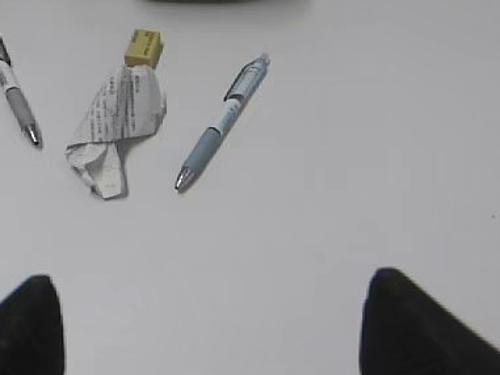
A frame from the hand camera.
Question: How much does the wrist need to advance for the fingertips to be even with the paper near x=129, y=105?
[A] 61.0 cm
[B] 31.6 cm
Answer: [B] 31.6 cm

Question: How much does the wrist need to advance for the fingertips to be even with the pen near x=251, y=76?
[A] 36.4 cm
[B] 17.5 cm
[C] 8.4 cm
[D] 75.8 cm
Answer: [A] 36.4 cm

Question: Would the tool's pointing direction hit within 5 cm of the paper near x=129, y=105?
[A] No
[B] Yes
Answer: [A] No

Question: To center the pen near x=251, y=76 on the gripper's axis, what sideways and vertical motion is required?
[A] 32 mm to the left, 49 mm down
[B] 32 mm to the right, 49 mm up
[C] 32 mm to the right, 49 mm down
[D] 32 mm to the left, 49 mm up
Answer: [C] 32 mm to the right, 49 mm down

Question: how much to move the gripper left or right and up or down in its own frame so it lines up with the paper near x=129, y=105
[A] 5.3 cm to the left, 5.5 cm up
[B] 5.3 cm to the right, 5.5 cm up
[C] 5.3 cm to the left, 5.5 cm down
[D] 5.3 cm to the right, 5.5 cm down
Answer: [C] 5.3 cm to the left, 5.5 cm down

